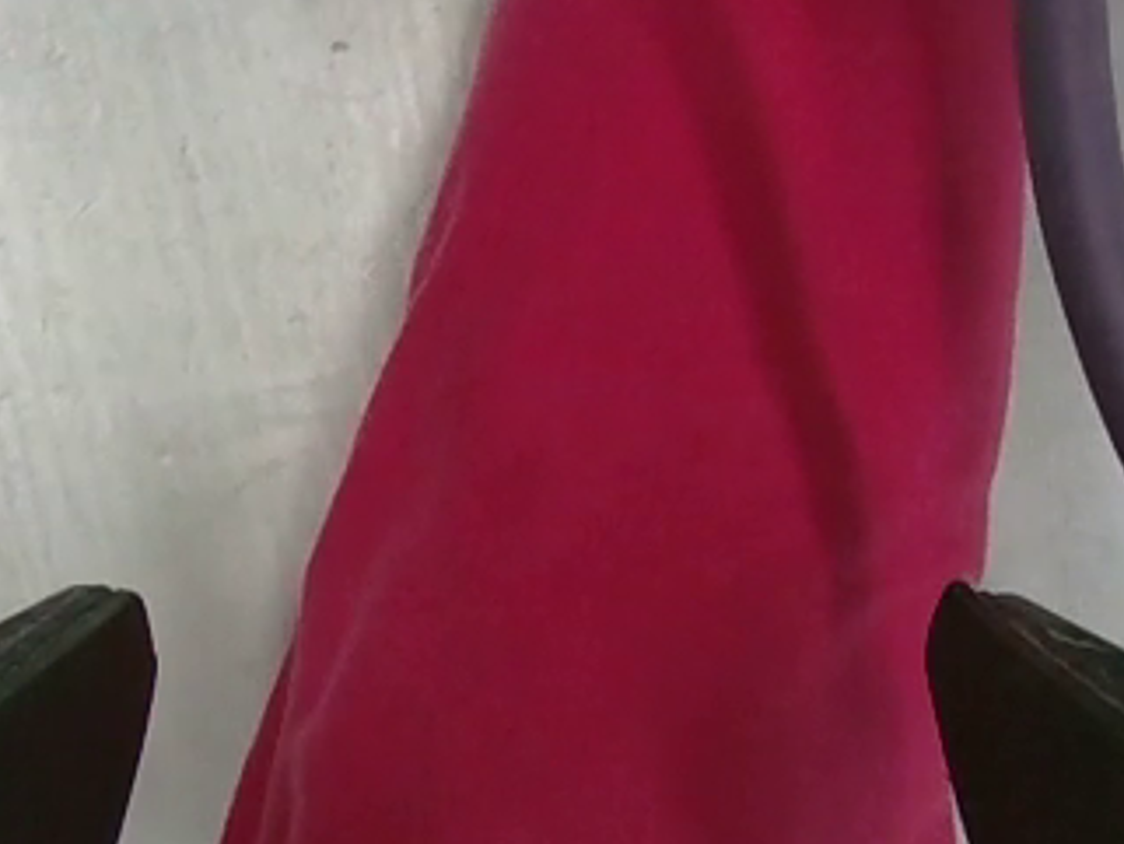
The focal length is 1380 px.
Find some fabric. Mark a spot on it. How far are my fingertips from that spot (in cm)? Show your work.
Where the fingertips would meet: pixel (515, 600), depth ≈ 14.9 cm
Fabric: pixel (593, 782), depth ≈ 15.2 cm
Forward = object depth − fingertip depth = 15.2 − 14.9 = 0.3 cm
Right of the fingertips ≈ 0.9 cm
Down from the fingertips ≈ 2.1 cm
Total distance = √(forward² + right² + down²) = √(0.3² + 0.9² + 2.1²) = 2.3 cm
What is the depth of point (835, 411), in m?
0.157
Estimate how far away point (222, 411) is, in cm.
21.1
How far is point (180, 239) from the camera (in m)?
0.209
